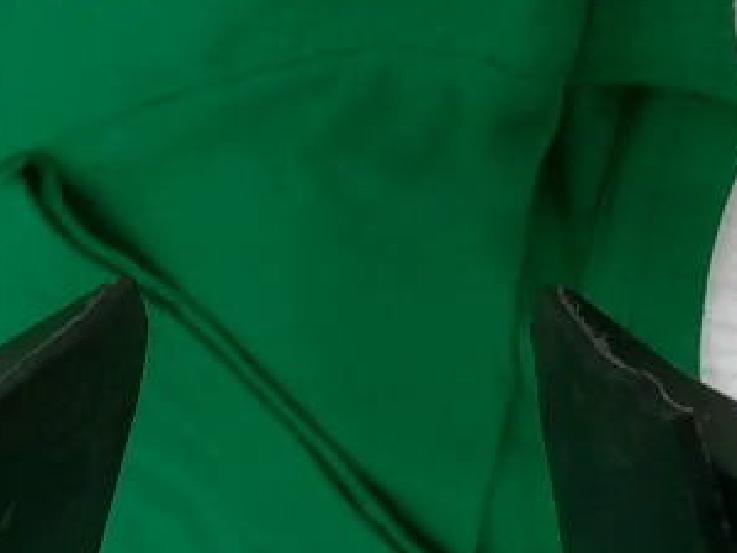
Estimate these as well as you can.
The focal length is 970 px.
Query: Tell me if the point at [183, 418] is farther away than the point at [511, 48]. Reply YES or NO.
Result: YES
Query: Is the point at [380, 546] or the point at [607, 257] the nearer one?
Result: point at [607, 257]
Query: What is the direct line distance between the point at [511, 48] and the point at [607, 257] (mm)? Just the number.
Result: 49
